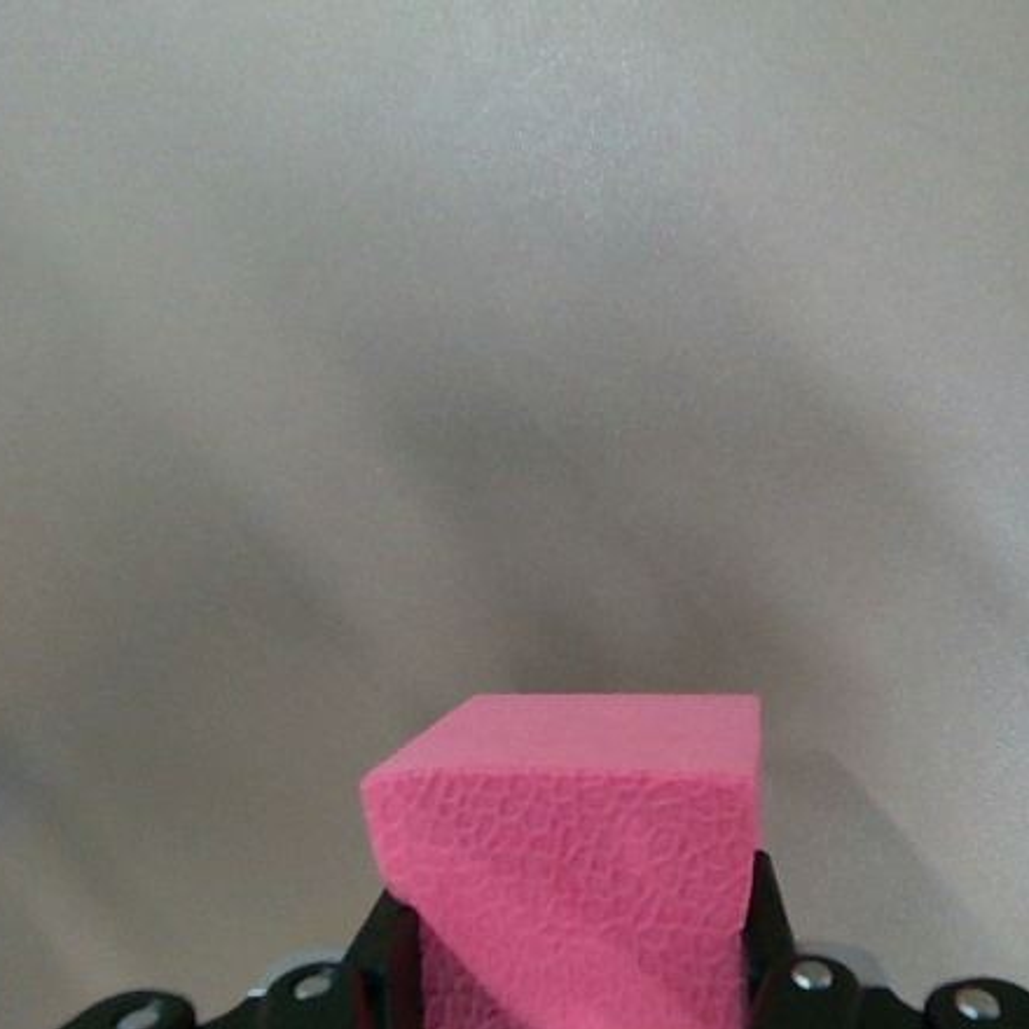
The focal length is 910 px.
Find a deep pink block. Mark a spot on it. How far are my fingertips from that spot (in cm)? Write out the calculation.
Where the fingertips would meet: pixel (586, 894), depth ≈ 16.4 cm
Deep pink block: pixel (564, 836), depth ≈ 13.1 cm
Forward = object depth − fingertip depth = 13.1 − 16.4 = -3.3 cm
Right of the fingertips ≈ -0.1 cm
Down from the fingertips ≈ -2.1 cm
Total distance = √(forward² + right² + down²) = √((-3.3)² + (-0.1)² + (-2.1)²) = 3.9 cm
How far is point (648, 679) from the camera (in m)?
0.228
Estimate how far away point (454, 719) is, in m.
0.167
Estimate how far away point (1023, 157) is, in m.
0.201
